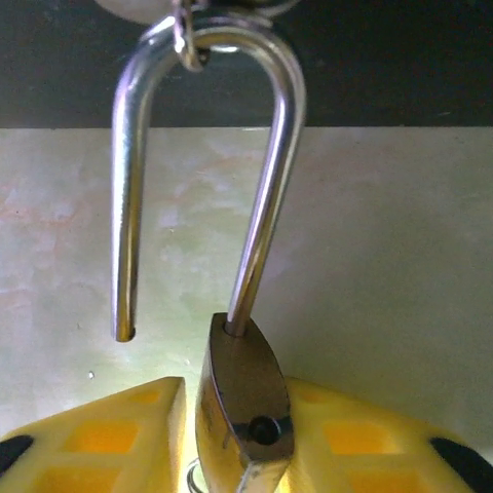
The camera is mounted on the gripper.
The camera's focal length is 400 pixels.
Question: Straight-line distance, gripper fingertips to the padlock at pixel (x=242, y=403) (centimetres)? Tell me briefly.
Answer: Around 2.5 cm to the padlock at pixel (x=242, y=403).

